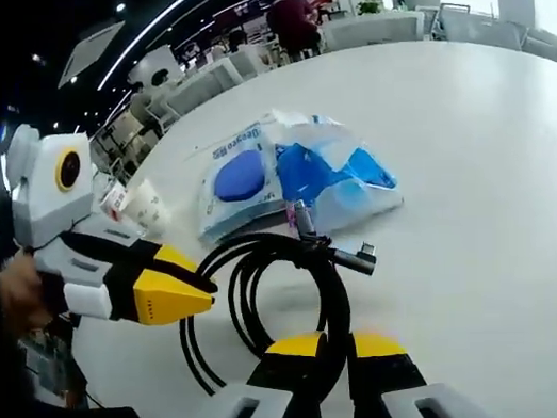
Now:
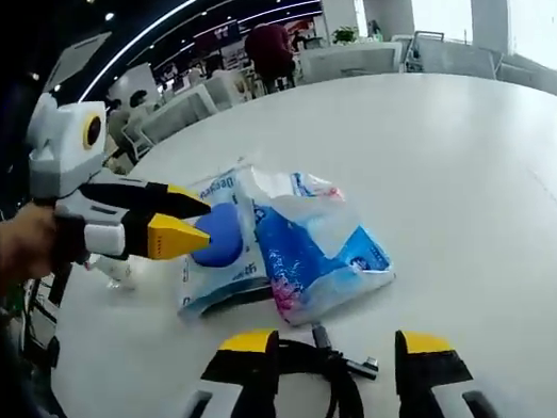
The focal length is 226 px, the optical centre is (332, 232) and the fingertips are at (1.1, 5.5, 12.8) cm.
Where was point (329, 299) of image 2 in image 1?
[335, 215]
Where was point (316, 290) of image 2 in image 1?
[323, 203]
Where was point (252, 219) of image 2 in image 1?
[274, 157]
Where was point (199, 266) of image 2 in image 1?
[223, 201]
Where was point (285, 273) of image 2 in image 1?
[299, 194]
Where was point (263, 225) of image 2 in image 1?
[283, 159]
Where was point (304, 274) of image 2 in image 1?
[314, 192]
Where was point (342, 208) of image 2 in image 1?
[350, 135]
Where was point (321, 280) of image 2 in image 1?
[326, 192]
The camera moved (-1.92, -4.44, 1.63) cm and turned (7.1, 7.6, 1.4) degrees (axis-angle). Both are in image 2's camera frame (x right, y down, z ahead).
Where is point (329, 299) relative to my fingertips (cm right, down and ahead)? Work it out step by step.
Same point in image 1: (335, 215)
Lens distortion: small
Corrected for the turn = (335, 215) rotated by (-7.1, -7.6, -1.4) degrees = (305, 243)
Parallax in y = 243 - 299 = -56 px
Pixels from centre = 243 - 232 = 11 px
Depth = (focal length * move down - pixels from centre * move ahead) / parallax = (226 * (-4.44) - 11 * 1.63) / (-56) = (-1003.44 - 17.93) / (-56) = -1021.37 / (-56) = 18.2 cm
Right of the camera ~ -0.3 cm
Down from the camera ~ 5.6 cm
From the fingertips = (right, down, depth) - fingertips = (-0.3, 5.6, 18.2) - (1.1, 5.5, 12.8) = (-1.4, 0.1, 5.4) cm
Would the fingertips close on that exact spot? no
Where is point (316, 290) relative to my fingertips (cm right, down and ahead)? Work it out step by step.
Same point in image 1: (323, 203)
Lens distortion: small
Corrected for the turn = (323, 203) rotated by (-7.1, -7.6, -1.4) degrees = (292, 232)
Parallax in y = 232 - 290 = -58 px
Pixels from centre = 232 - 232 = 0 px
Depth = (focal length * move down - pixels from centre * move ahead) / parallax = (226 * (-4.44) - 0 * 1.63) / (-58) = (-1003.44 - 0) / (-58) = -1003.44 / (-58) = 17.3 cm
Right of the camera ~ -1.2 cm
Down from the camera ~ 4.6 cm
From the fingertips = (right, down, depth) - fingertips = (-1.2, 4.6, 17.3) - (1.1, 5.5, 12.8) = (-2.3, -0.9, 4.5) cm
Would the fingertips close on that exact spot? no
